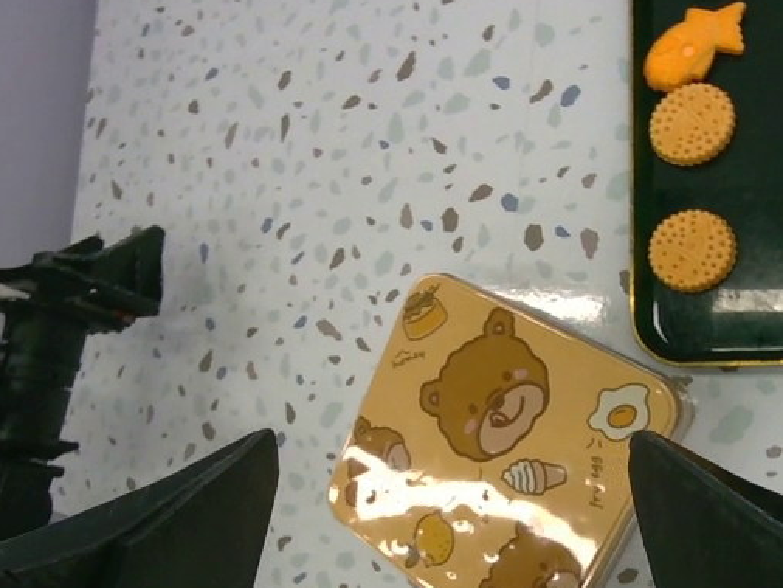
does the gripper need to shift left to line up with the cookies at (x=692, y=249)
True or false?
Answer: false
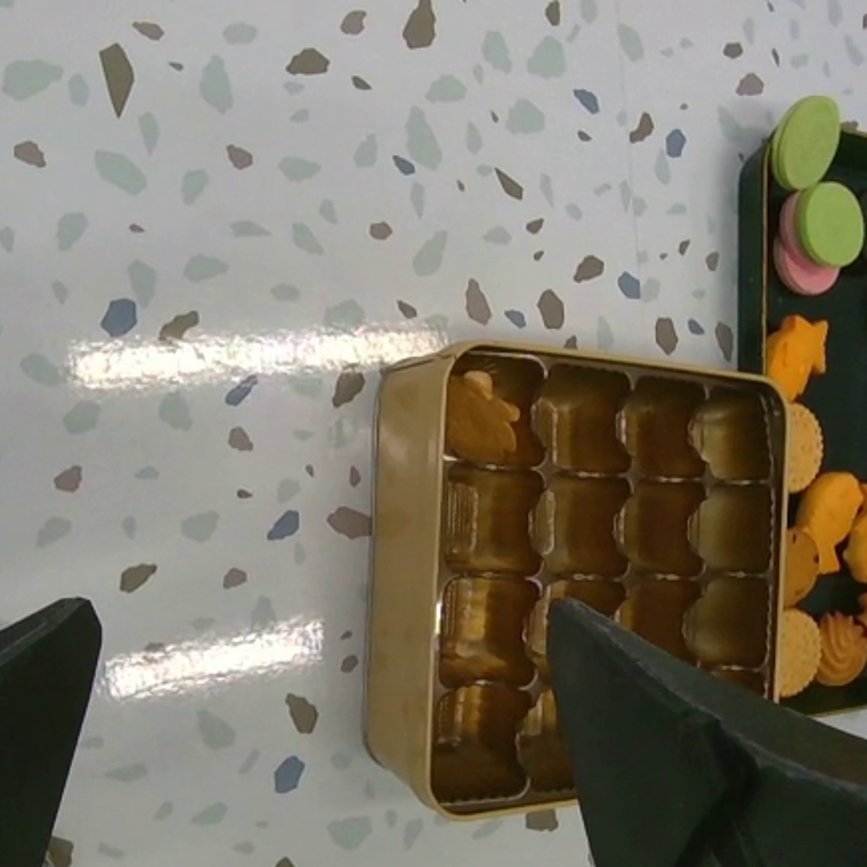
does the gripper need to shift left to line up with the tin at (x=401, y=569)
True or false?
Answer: false
